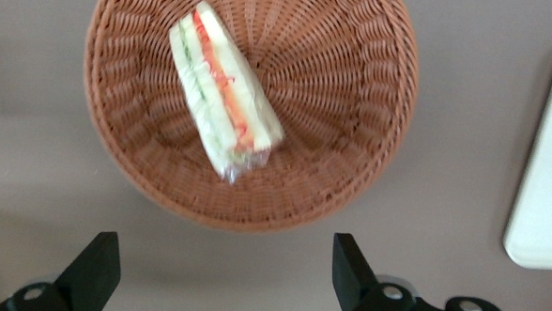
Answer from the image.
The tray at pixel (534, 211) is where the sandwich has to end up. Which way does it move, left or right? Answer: Right.
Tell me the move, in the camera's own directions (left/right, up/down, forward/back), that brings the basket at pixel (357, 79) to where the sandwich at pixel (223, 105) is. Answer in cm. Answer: 12.4 cm left; 3.0 cm down; 8.3 cm back.
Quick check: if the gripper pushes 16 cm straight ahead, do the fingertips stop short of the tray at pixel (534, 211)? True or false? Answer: True.
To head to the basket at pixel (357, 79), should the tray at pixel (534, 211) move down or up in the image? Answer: Up.
